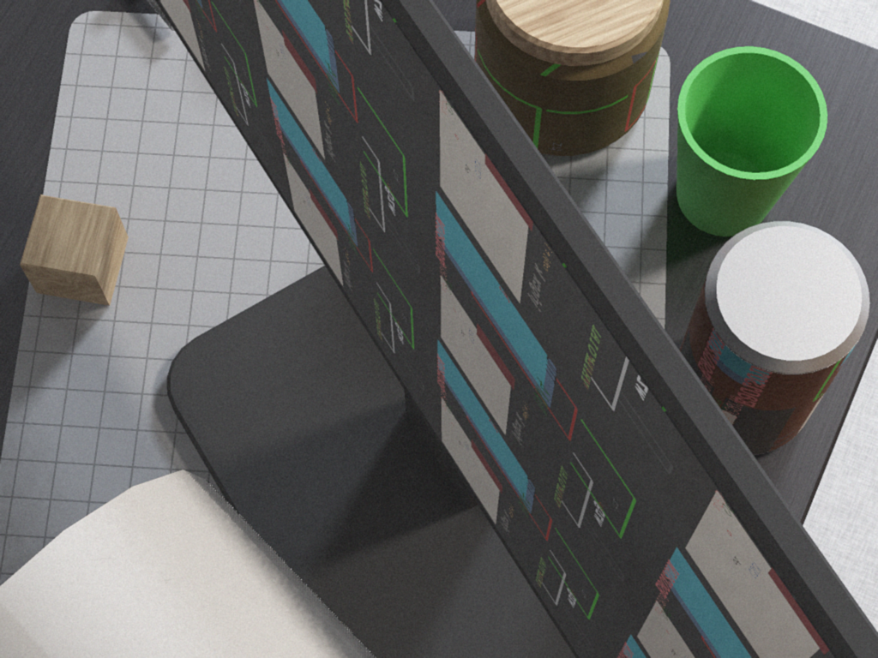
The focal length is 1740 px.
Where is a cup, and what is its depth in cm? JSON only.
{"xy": [744, 134], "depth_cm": 83.4}
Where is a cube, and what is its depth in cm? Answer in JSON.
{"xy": [75, 249], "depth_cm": 79.9}
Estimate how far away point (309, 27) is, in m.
0.511
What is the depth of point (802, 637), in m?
0.381
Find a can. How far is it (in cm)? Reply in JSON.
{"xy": [775, 327], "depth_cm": 69.3}
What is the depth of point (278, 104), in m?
0.624
